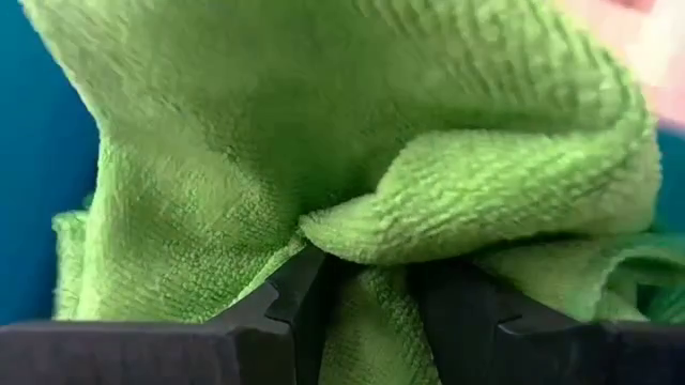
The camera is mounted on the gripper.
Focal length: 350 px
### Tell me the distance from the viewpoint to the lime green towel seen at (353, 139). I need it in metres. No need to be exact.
It's about 0.09 metres away.

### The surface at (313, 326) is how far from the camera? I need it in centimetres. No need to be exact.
About 7 centimetres.

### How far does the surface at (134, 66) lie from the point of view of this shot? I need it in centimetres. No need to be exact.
Its depth is about 8 centimetres.

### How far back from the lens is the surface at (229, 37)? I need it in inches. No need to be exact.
The surface at (229, 37) sits about 3 inches away.

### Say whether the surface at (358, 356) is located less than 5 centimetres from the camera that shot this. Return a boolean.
False

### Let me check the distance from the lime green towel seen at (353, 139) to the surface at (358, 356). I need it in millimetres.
About 56 millimetres, straight-line.

